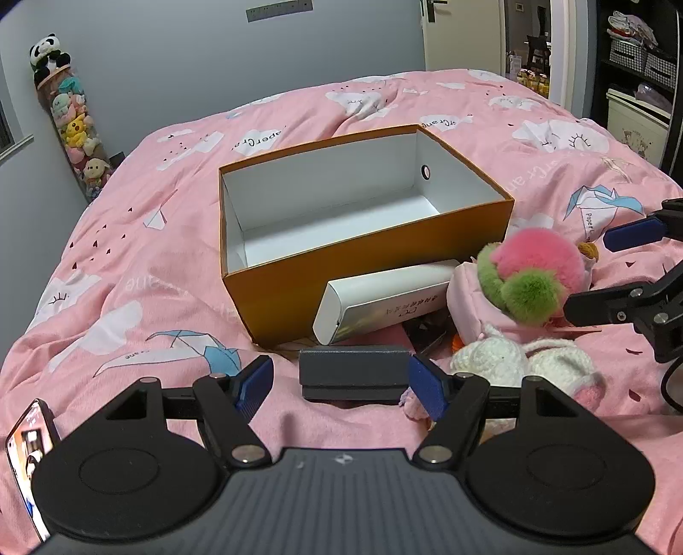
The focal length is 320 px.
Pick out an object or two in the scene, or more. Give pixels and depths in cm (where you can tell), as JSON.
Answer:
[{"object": "open orange box", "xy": [366, 255], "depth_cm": 28.5}, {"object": "door", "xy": [461, 33], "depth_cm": 169.0}, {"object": "phone", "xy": [30, 452]}, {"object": "pink fluffy ball", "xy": [533, 265], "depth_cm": 20.5}, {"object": "dark grey case", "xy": [354, 374], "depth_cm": 20.1}, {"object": "white carton", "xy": [384, 303], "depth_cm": 25.9}]

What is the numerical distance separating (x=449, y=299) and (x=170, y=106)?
218.0cm

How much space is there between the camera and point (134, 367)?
19.9cm

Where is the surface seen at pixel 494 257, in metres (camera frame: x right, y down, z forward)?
(0.124, -0.022, 0.237)

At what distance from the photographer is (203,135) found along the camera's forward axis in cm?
93.5

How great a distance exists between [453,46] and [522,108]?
5.130ft

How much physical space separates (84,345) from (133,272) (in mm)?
126

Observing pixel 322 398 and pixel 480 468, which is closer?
pixel 480 468

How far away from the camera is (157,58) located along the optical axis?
54.13 inches

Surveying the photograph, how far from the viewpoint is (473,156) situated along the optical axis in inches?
18.52

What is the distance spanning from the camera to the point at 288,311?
1.003 feet

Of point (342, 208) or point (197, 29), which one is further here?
point (197, 29)

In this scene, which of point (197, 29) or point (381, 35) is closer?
point (197, 29)

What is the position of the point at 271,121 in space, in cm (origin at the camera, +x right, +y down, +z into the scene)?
(-18.1, -41.9, 72.7)

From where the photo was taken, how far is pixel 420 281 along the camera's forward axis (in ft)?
0.917

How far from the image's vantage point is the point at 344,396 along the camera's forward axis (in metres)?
0.202

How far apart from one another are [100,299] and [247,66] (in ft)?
6.410

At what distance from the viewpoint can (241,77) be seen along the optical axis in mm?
1678
